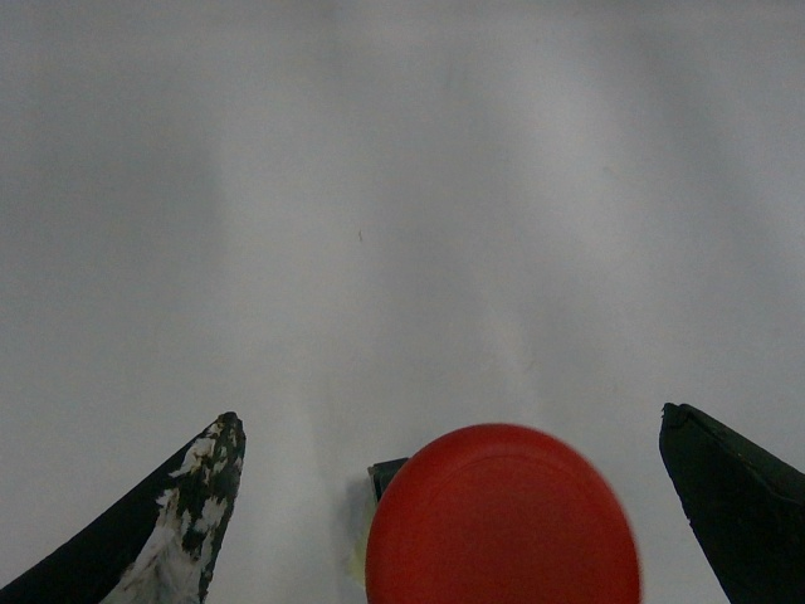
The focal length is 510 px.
Seen from the wrist camera, the red button at pixel (503, 524) is offset from the fingertips by 4 mm to the right.
